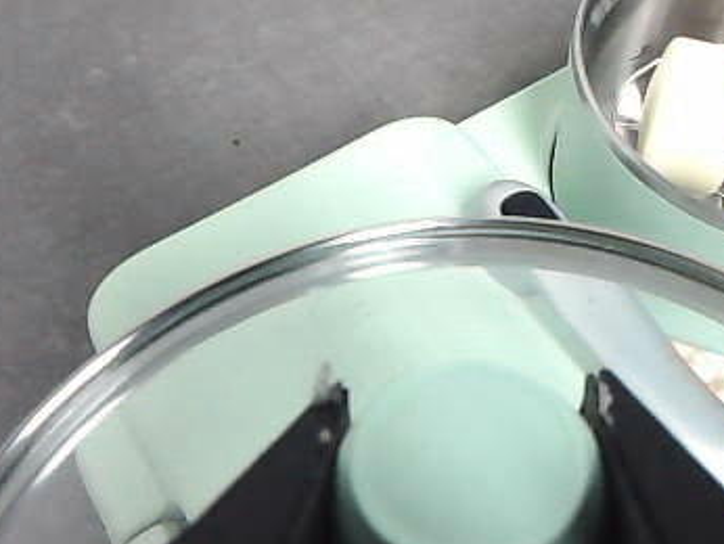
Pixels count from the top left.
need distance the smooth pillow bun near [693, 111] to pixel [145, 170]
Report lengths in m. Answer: Close to 0.275 meters.
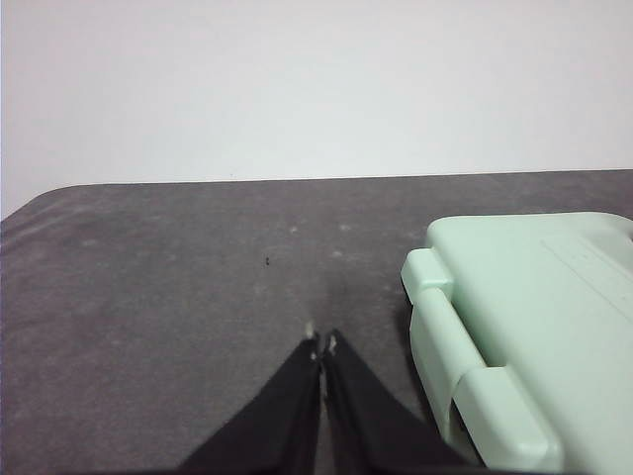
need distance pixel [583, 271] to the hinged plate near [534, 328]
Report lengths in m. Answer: Close to 0.076 meters.
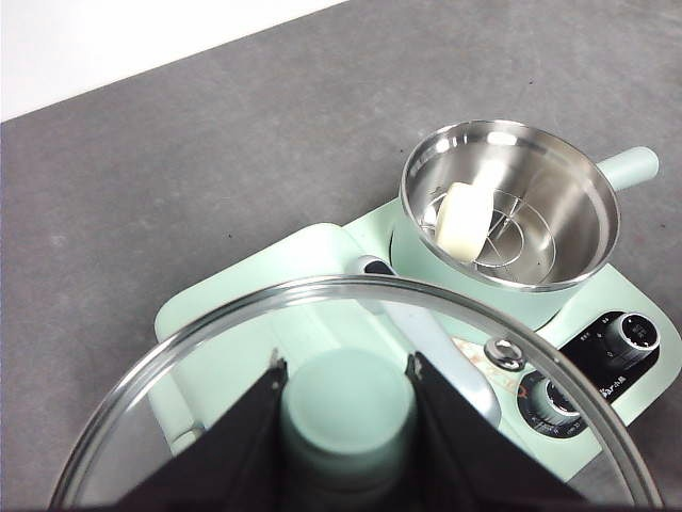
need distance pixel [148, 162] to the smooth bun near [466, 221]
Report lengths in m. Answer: Close to 0.366 meters.
